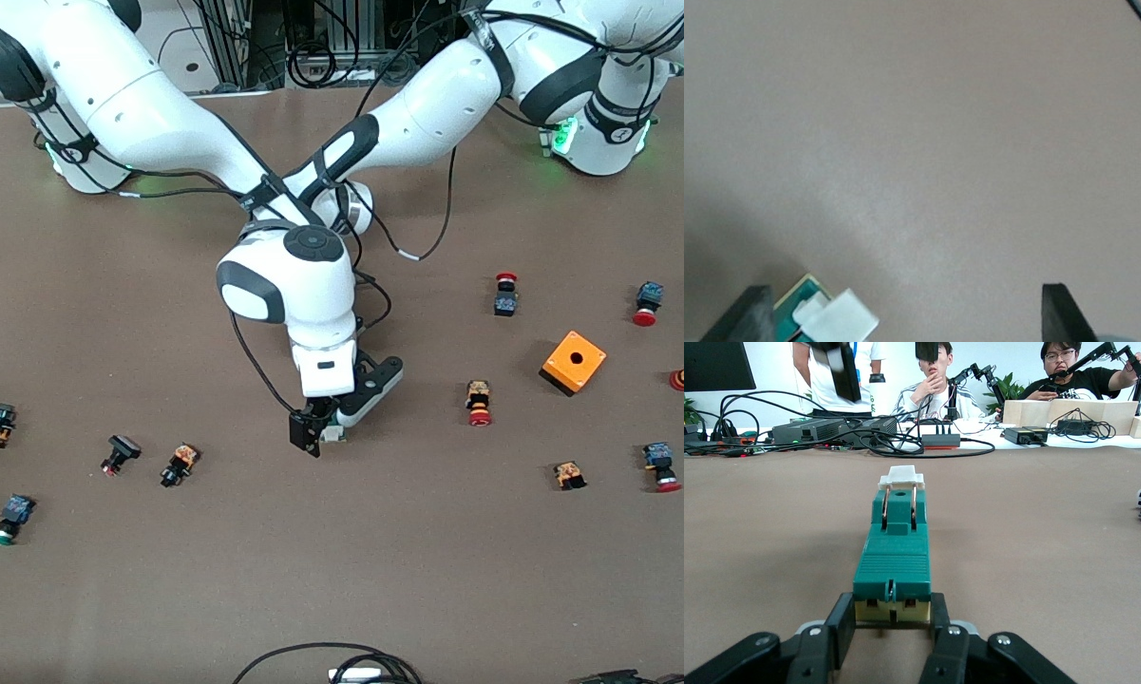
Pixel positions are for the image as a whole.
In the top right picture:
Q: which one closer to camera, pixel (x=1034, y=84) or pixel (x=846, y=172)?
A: That's pixel (x=846, y=172).
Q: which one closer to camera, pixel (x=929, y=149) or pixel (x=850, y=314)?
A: That's pixel (x=850, y=314).
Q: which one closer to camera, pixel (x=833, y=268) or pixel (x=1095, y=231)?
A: That's pixel (x=833, y=268).
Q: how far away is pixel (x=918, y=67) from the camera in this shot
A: Roughly 0.30 metres.
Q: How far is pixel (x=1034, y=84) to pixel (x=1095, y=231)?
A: Estimated: 0.11 metres.
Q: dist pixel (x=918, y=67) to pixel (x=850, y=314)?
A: About 0.16 metres, straight-line.
